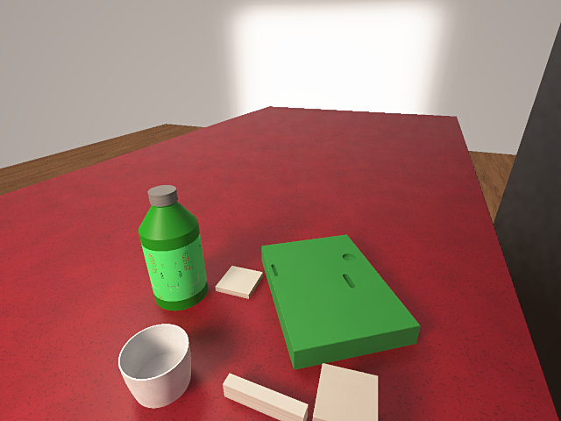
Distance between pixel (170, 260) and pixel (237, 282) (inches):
4.0
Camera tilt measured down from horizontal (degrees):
27
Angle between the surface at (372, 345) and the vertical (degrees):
0
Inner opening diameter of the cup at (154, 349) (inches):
2.2
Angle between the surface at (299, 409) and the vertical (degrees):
90
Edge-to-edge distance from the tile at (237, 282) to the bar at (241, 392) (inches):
4.6
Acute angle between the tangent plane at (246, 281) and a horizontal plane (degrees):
0
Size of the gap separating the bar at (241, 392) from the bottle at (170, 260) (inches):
4.7
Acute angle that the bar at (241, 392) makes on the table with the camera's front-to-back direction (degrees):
67
